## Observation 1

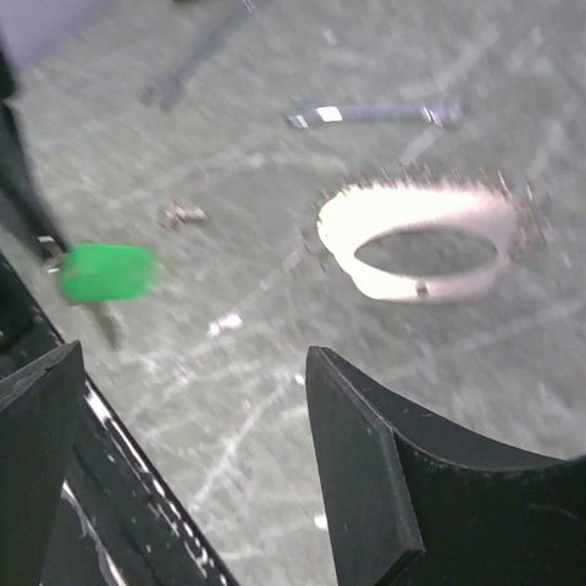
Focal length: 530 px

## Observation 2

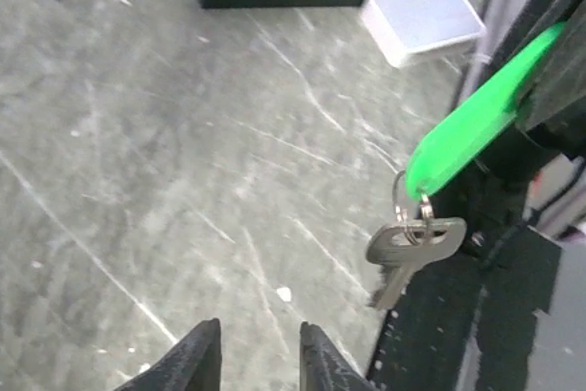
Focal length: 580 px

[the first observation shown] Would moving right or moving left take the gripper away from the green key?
right
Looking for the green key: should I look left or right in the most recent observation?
right
